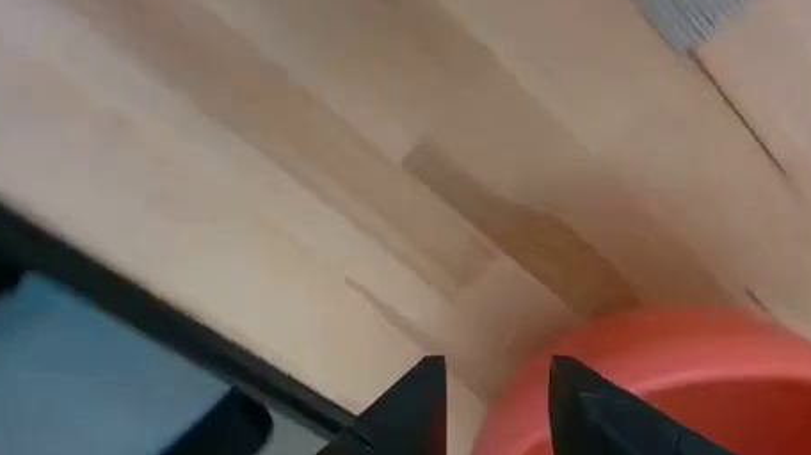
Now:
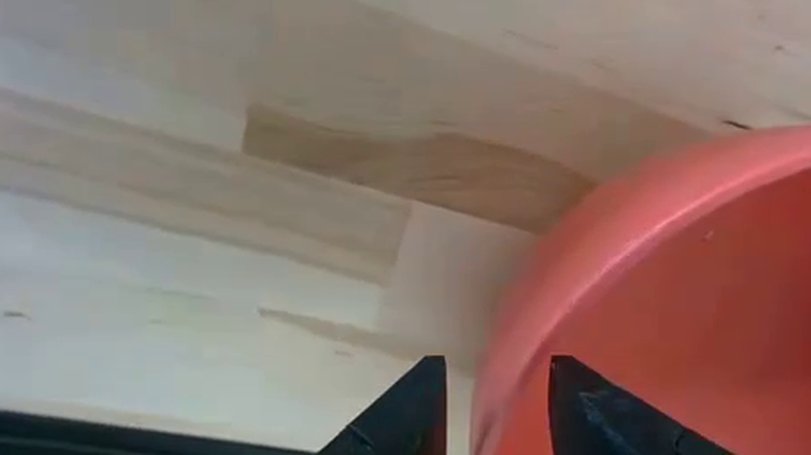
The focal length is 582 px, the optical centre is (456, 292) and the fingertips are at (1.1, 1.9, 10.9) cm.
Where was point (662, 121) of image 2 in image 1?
[703, 274]
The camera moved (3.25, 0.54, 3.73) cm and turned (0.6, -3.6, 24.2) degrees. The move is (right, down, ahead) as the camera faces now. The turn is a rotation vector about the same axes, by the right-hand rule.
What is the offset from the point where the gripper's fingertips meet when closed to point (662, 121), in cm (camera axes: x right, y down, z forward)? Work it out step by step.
Match in image 1: (703, 274)
Lens distortion: small
With the camera's turn undone = (703, 274) rotated by (-0.6, 3.6, -24.2) degrees = (717, 169)
Shift in x = 717 - 662 = 55 px
Pixels from centre = 717 - 456 = 261 px
Depth = (focal length × move right - pixels from centre × move ahead) / shift = (582 × 3.25 - 261 × 3.73) / 55 = (1891.5 - 973.53) / 55 = 917.97 / 55 = 16.7 cm
Right of the camera = (x - centre x) × depth / focal length = (662 - 456) × 16.7 / 582 = 5.9 cm
Down from the camera = (y - centre y) × depth / focal length = (121 - 292) × 16.7 / 582 = -4.9 cm
Offset = (right, down, depth) - fingertips = (5.9, -4.9, 16.7) - (1.1, 1.9, 10.9) = (4.8, -6.8, 5.8) cm
Between the fingers? no
